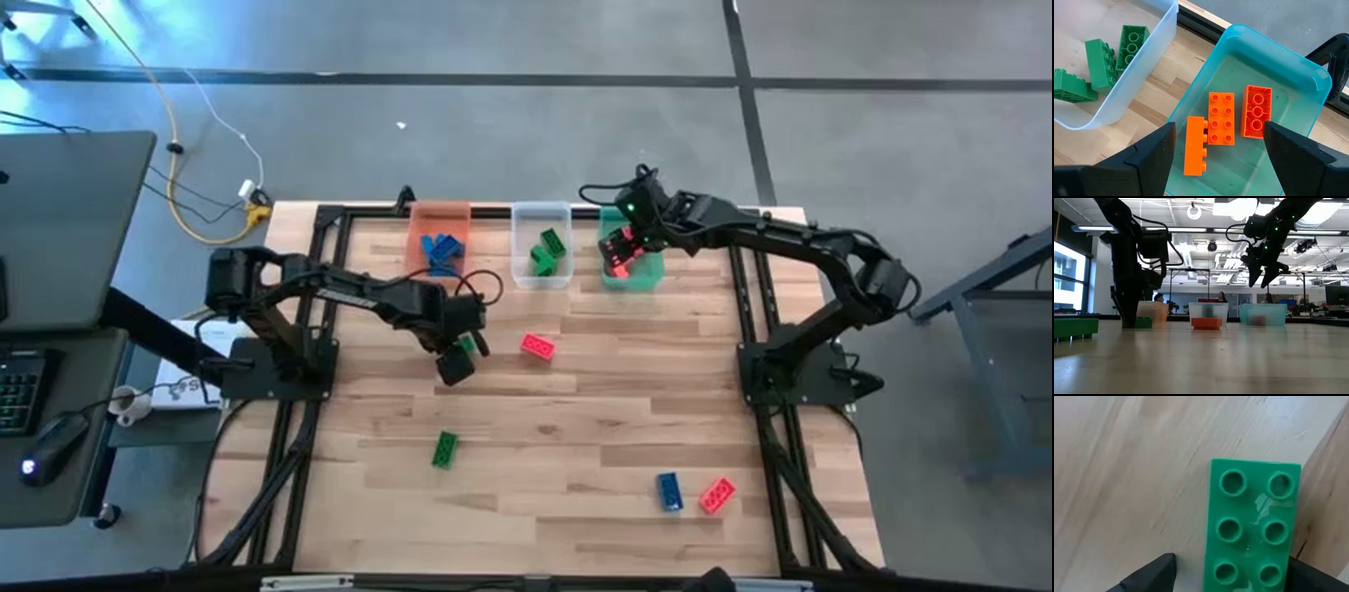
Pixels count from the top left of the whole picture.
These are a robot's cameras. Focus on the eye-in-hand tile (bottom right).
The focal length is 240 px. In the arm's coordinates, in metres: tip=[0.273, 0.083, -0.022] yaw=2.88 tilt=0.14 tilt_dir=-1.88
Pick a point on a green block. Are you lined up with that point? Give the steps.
Green block: at (1253, 552)
Going straight down, the gripper lands at: (1230, 566)
Gap right in the picture ~ 0.005 m
Gap up in the picture ~ 0.015 m
Picture right, in the arm's axes = (cos(yaw), sin(yaw)) = (cos(2.88), sin(2.88)) = (-0.966, 0.259)
Picture up, in the arm's axes = (-sin(yaw), cos(yaw)) = (-0.259, -0.966)
Move = gap right * picture right + gap up * picture up = 0.005 * (-0.966, 0.259) + 0.015 * (-0.259, -0.966) = (-0.009, -0.013) m
Target = tip + move = (0.273, 0.083) + (-0.009, -0.013) = (0.264, 0.070) m
Distance to move = sqrt((-0.009)**2 + (-0.013)**2) = 0.016 m
Lined up (within 0.02 m)? 0.016 < 0.02, so yes
